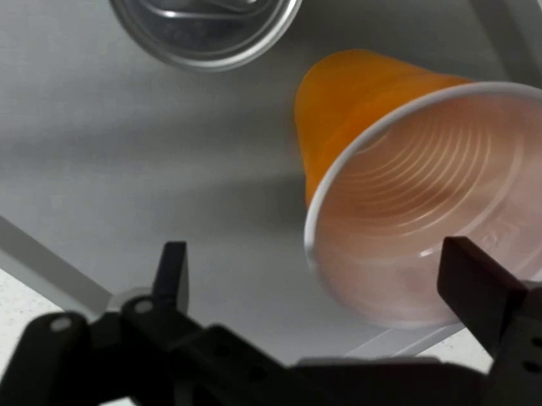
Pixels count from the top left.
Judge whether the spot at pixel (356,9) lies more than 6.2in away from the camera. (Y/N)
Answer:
Y
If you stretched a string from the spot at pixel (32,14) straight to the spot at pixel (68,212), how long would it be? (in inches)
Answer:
4.2in
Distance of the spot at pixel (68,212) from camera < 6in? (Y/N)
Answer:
N
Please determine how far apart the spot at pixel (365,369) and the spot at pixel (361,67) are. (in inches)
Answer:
5.8in
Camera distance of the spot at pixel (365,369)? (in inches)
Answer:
3.8in
